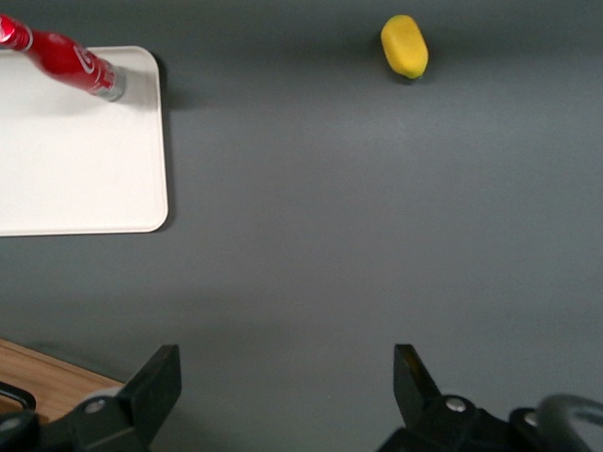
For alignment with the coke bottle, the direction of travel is left.
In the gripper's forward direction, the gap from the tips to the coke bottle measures 281 mm.
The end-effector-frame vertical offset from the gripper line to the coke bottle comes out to 206 mm up.
